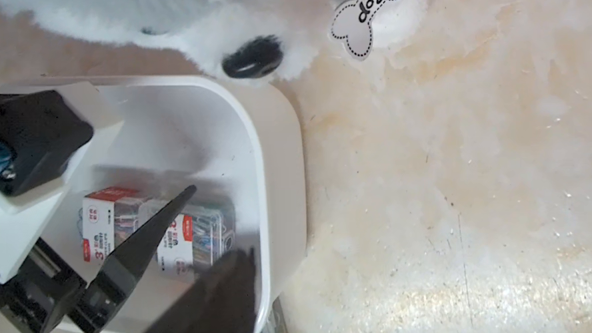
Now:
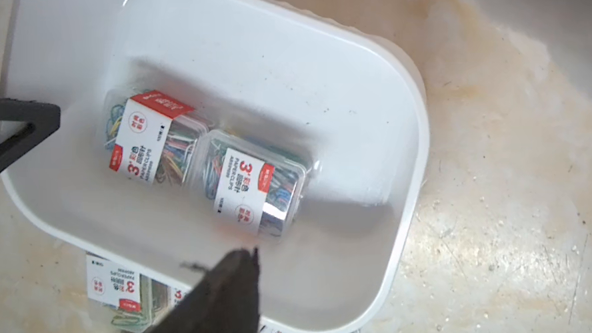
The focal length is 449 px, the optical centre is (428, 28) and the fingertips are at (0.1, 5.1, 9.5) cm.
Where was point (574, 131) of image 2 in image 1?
[420, 124]
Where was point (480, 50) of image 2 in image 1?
[329, 79]
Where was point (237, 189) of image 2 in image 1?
[170, 245]
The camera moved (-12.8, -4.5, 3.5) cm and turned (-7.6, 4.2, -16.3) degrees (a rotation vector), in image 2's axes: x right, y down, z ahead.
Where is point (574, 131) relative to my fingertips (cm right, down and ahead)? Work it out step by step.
In image 1: (420, 124)
Lens distortion: small
Without the rotation = (420, 124) rotated by (7.6, -4.2, 16.3) degrees = (370, 54)
Shift in x = 370 - 574 = -204 px
Pixels from centre = 370 - 428 = -58 px
Depth = (focal length * move right - pixels from centre * move ahead) / shift = (449 * (-12.8) - (-58) * 3.5) / (-204) = (-5747.2 - (-203)) / (-204) = -5544.2 / (-204) = 27.2 cm
Right of the camera ~ 8.8 cm
Down from the camera ~ 5.8 cm
Offset = (right, down, depth) - fingertips = (8.8, 5.8, 27.2) - (0.1, 5.1, 9.5) = (8.7, 0.7, 17.7) cm
Would closing now pinch that exact spot? no
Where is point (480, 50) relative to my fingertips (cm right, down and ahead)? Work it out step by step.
In image 1: (329, 79)
Lens distortion: small
Without the rotation = (329, 79) rotated by (7.6, -4.2, 16.3) degrees = (292, -15)
Shift in x = 292 - 480 = -188 px
Pixels from centre = 292 - 428 = -136 px
Depth = (focal length * move right - pixels from centre * move ahead) / shift = (449 * (-12.8) - (-136) * 3.5) / (-188) = (-5747.2 - (-476)) / (-188) = -5271.2 / (-188) = 28.0 cm
Right of the camera = (x - centre x) * depth / focal length = (480 - 428) * 28.0 / 449 = 3.2 cm
Down from the camera = (y - centre y) * depth / focal length = (50 - 28) * 28.0 / 449 = 1.4 cm
Offset = (right, down, depth) - fingertips = (3.2, 1.4, 28.0) - (0.1, 5.1, 9.5) = (3.1, -3.7, 18.5) cm
Would closing now pinch that exact spot? no
